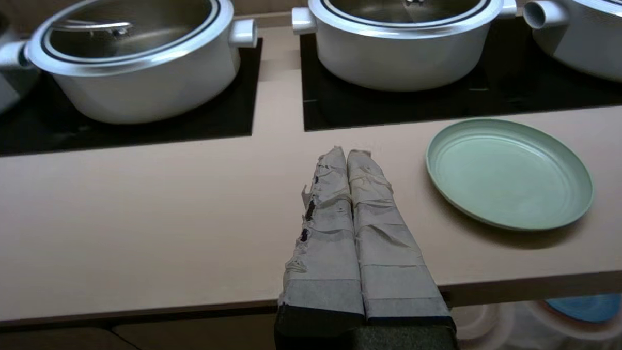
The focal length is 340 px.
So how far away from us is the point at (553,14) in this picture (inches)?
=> about 21.8in
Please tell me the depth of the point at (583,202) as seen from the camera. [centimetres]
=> about 38.2cm
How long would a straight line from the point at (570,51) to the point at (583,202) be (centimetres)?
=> about 34.1cm
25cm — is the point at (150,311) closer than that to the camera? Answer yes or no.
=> no
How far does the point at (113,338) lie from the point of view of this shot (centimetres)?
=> about 39.5cm
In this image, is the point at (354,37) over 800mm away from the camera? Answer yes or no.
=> no
